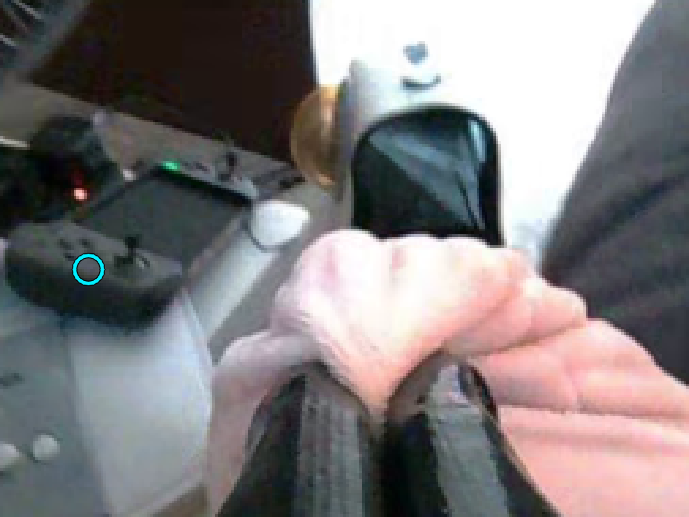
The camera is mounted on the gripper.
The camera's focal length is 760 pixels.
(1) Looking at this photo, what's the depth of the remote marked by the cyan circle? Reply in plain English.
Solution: That's 40.8cm.
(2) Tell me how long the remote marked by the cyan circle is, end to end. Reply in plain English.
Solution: About 9.4cm, I think.
